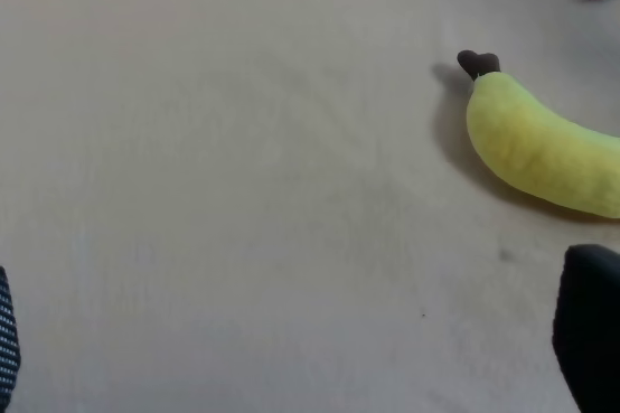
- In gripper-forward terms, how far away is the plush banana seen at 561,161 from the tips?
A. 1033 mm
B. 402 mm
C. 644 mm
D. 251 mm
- D. 251 mm
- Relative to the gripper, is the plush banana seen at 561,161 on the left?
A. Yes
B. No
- B. No
